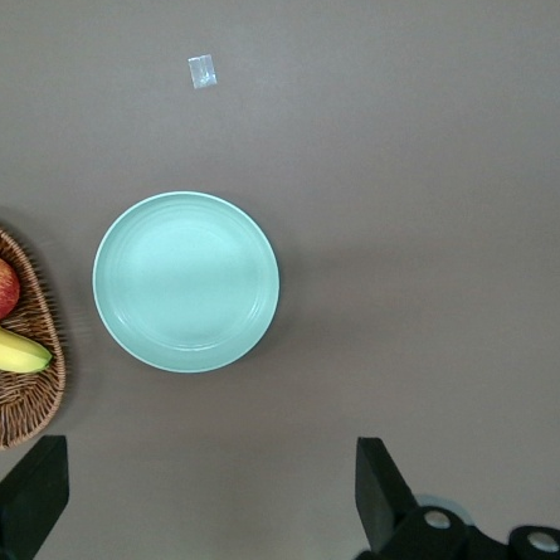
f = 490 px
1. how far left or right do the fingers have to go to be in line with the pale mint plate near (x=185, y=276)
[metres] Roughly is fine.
0.05 left
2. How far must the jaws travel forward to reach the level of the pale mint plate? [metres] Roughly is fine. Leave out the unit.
0.38
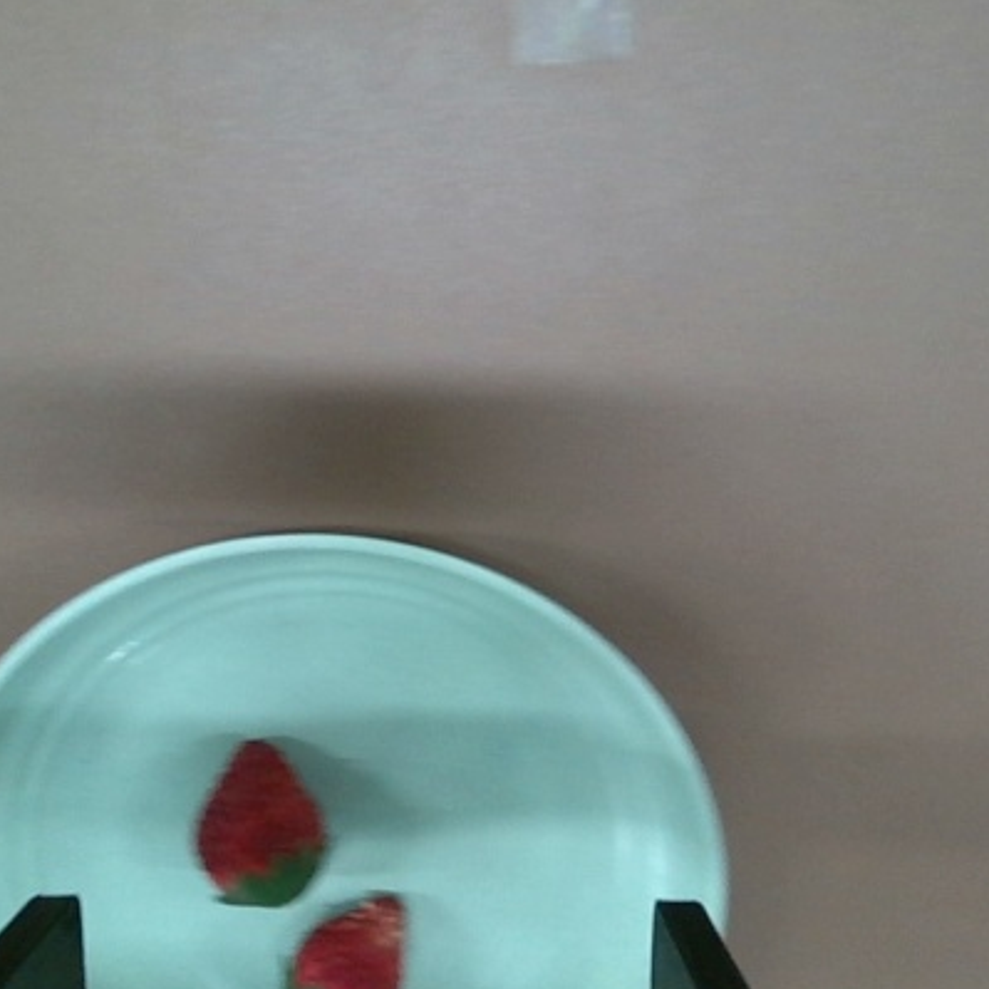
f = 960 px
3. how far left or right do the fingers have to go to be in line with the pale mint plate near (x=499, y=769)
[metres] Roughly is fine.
0.03 right
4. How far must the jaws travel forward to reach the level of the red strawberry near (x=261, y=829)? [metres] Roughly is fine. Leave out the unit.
0.06
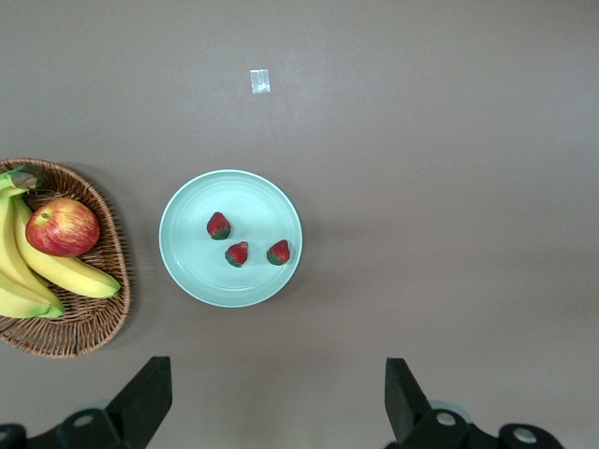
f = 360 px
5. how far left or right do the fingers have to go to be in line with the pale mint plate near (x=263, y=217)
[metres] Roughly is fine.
0.05 left
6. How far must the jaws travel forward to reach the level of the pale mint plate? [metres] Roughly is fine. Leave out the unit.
0.36
